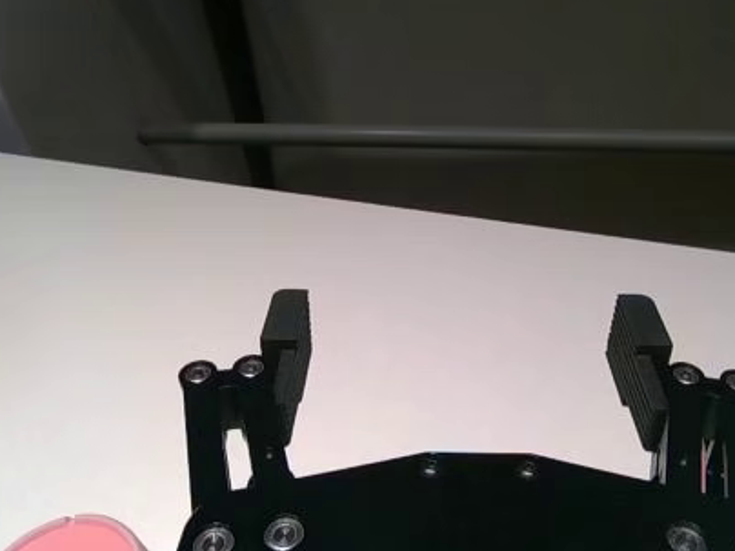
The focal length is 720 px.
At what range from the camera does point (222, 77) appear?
1.009m

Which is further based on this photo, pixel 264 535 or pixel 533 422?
pixel 533 422

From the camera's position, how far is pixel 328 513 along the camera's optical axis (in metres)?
0.111

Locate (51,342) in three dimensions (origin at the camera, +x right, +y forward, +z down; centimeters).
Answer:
(-17.7, 41.7, 3.7)

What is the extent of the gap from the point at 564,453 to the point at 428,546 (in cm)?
23.1

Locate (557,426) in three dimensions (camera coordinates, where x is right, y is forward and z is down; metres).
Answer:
(0.088, 0.330, 0.069)

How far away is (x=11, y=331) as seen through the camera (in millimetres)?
428

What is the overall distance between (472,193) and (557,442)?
27.59 inches

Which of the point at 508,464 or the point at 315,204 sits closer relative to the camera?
the point at 508,464

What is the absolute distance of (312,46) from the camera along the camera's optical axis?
927 millimetres

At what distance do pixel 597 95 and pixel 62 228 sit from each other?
65.1 cm

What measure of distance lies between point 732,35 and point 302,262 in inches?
24.77

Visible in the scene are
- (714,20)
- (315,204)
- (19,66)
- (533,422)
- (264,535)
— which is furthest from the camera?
(714,20)

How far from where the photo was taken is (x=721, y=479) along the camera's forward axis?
128mm

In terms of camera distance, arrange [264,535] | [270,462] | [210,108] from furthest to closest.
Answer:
[210,108] > [270,462] > [264,535]

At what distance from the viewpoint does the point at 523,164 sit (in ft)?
3.072

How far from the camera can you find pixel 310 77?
96.0 centimetres

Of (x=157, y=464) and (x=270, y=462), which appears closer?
(x=270, y=462)

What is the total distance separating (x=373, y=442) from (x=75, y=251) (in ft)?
0.833

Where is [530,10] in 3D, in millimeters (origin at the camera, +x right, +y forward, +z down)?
(192, 818, -314)

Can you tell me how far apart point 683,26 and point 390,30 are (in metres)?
0.349

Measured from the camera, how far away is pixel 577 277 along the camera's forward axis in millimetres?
397

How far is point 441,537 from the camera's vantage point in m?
0.107
